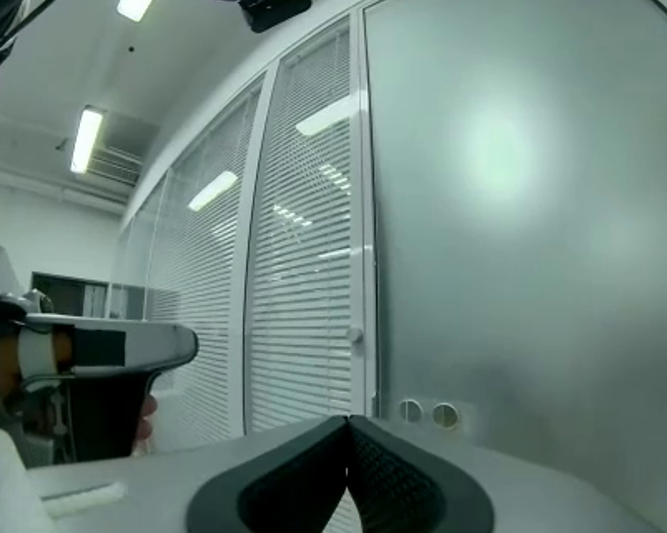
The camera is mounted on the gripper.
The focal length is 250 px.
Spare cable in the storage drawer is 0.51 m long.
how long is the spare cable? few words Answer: 0.51 m
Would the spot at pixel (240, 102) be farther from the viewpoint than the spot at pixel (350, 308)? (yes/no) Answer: Yes
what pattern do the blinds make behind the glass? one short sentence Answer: They make thin horizontal stripes.
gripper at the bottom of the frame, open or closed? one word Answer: Closed
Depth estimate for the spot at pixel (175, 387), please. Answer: 0.964 meters, roughly.
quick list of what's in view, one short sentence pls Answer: There's a dark gripper, a hand holding a grey and black device, glass panels with blinds, a frosted panel and ceiling lights.
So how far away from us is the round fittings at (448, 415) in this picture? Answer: Depth: 0.349 meters.
